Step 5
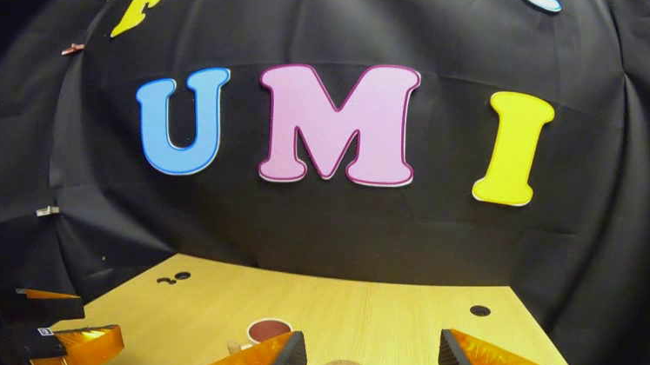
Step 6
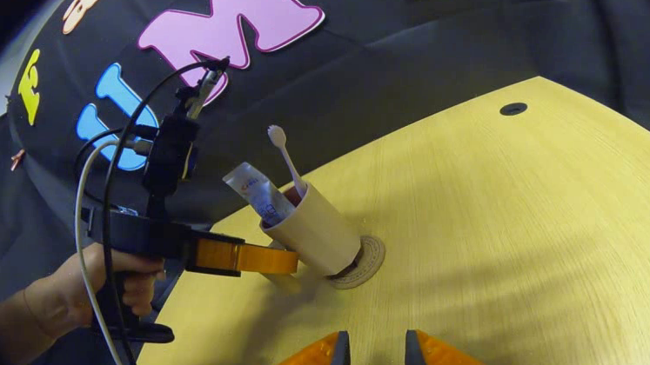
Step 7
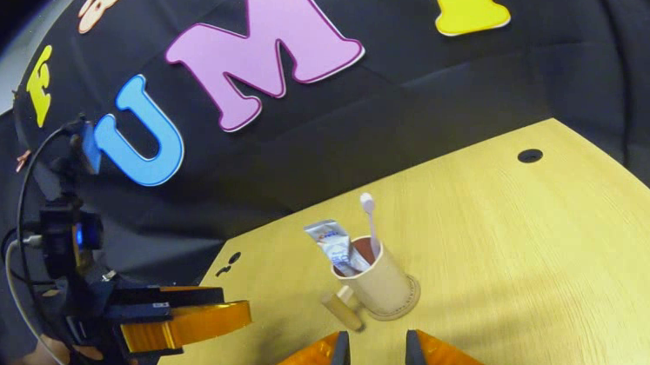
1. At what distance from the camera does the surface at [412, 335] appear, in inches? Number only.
4.8
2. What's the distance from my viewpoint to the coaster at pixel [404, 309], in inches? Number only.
13.0
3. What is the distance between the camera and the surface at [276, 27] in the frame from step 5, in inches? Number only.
23.1
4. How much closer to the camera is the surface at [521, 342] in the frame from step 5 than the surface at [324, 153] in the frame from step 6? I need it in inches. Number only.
12.2
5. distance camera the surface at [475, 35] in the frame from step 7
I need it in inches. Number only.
16.8
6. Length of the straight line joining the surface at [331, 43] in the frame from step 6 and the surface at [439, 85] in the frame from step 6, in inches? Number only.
9.6
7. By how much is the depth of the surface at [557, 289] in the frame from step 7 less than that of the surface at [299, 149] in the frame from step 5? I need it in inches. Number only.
16.8
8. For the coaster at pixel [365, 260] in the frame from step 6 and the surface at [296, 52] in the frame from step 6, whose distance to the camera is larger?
surface at [296, 52] in the frame from step 6
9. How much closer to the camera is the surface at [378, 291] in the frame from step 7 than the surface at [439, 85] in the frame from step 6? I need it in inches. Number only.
8.3
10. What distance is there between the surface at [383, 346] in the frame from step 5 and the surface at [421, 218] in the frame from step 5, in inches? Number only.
13.5
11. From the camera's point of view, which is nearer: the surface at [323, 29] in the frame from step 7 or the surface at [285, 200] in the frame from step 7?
surface at [323, 29] in the frame from step 7
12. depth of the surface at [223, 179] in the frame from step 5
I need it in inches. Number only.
27.4
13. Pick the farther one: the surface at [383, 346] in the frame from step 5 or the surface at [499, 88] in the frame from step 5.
surface at [499, 88] in the frame from step 5
